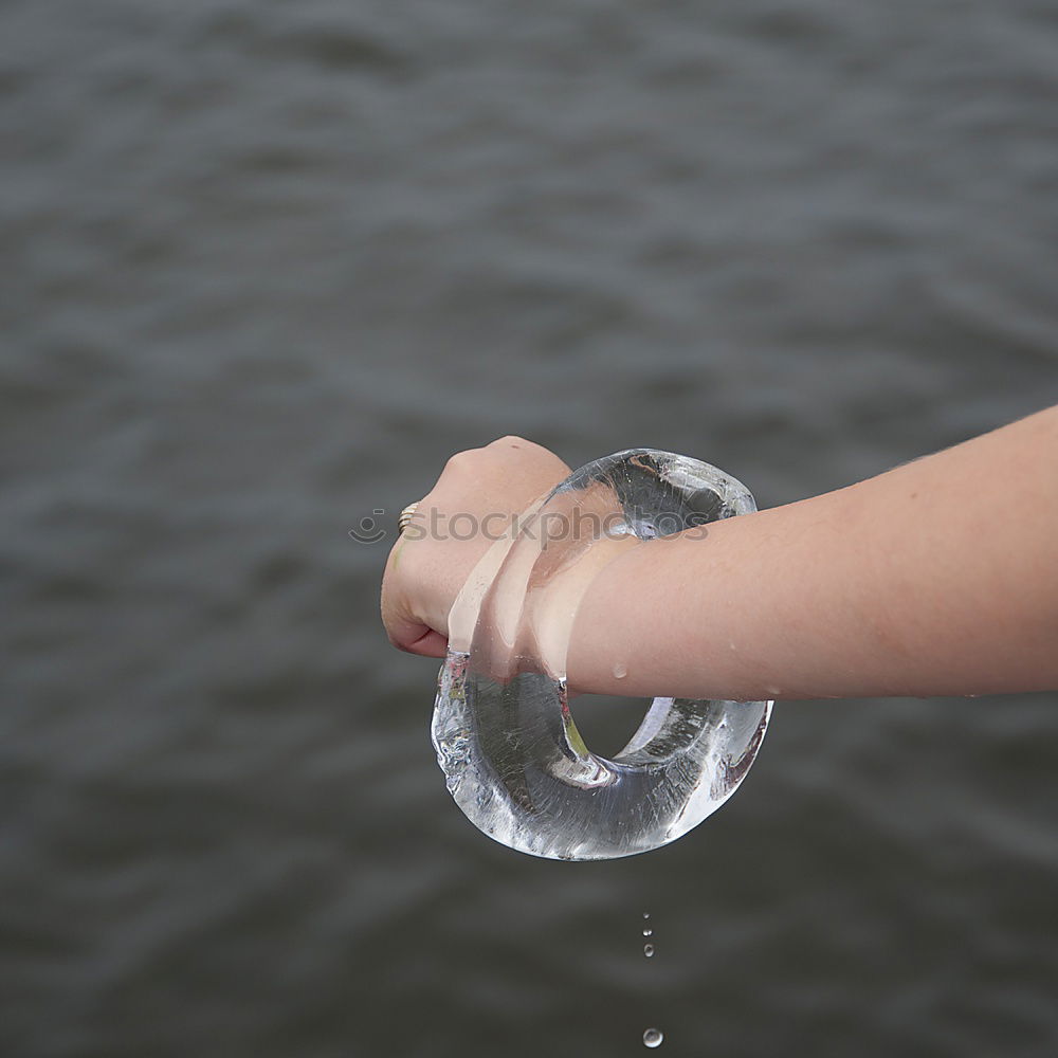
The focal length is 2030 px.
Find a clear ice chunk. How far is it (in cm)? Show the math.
Position in the image: (527, 683)
Endpoints: (559, 858), (619, 452)
Size in the image = √((619 - 559)² + (858 - 452)²) = 410 px
Physical size ≈ 16.0 cm
Distance = focal length · physical size / size in the image = 2030 · 16.0 / 410 = 79.2 cm
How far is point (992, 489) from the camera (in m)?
0.595
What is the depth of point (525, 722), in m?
0.772
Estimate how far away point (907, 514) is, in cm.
61.8
